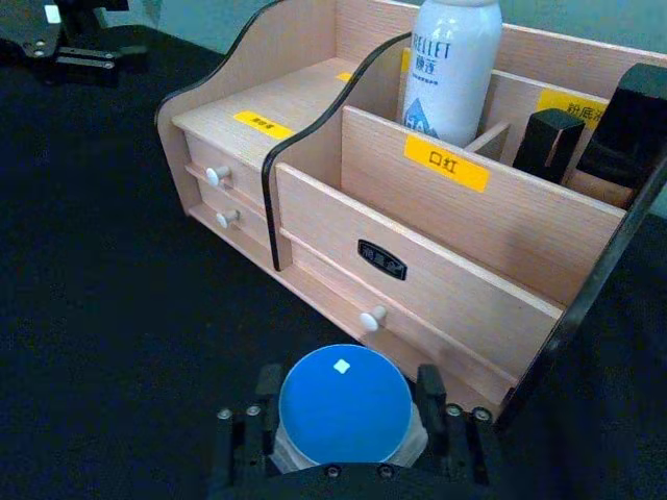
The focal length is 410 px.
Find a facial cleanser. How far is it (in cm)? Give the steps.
Pixel: (450, 63)
Edges: (411, 56), (490, 76)
Apparent size = sqrt((490 - 411)**2 + (76 - 56)**2) = 81 px
Actual size ~ 4.3 cm
Depth = focal length * actual size / apparent size = 410 * 4.3 / 81 = 21.8 cm
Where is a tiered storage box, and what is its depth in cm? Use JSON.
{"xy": [314, 208], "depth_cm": 22.4}
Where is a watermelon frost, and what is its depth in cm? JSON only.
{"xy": [346, 404], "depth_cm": 14.6}
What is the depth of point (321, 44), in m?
0.359
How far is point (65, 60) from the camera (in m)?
0.282
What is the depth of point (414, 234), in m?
0.184
